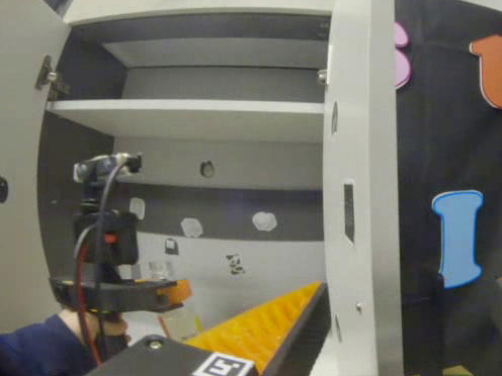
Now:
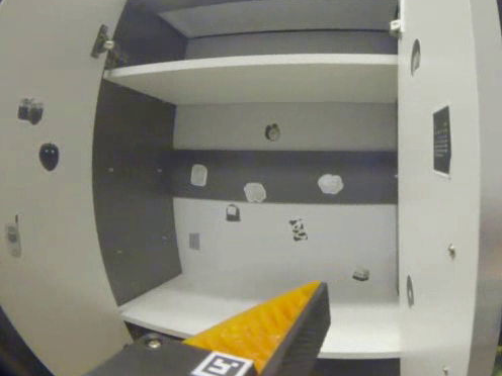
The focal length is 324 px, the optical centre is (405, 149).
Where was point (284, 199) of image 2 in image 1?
[220, 235]
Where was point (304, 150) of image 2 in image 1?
[237, 188]
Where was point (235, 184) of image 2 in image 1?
[171, 219]
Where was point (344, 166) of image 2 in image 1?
[277, 204]
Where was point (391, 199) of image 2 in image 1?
[320, 238]
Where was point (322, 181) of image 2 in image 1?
[256, 218]
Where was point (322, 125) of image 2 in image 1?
[255, 163]
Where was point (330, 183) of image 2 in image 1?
[264, 220]
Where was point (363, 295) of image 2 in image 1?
hidden
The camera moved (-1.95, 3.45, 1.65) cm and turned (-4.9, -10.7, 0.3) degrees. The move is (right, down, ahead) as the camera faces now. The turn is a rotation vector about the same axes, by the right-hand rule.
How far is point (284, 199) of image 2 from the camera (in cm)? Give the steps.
In image 1: (220, 235)
Lens distortion: too large to triangulate
Depth ~ 65.1 cm
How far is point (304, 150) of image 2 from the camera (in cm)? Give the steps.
In image 1: (237, 188)
Lens distortion: too large to triangulate
Depth ~ 65.8 cm
